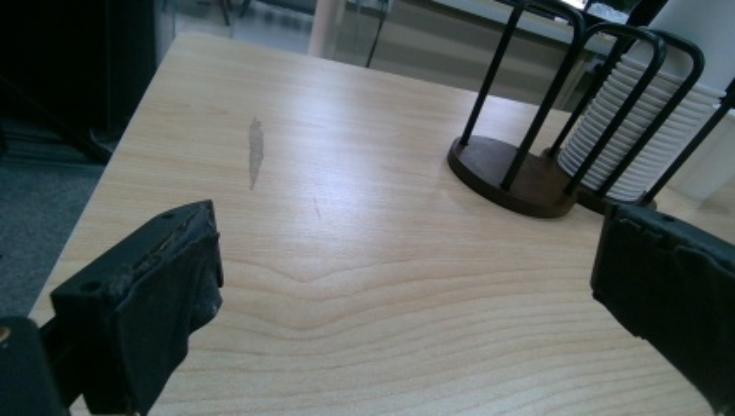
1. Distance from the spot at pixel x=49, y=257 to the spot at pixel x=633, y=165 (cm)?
115.9 cm.
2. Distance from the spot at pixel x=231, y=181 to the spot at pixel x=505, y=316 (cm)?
16.0 cm.
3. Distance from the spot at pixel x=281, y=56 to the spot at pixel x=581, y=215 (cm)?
34.1 cm.
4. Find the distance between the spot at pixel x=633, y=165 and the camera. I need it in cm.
29.7 cm.
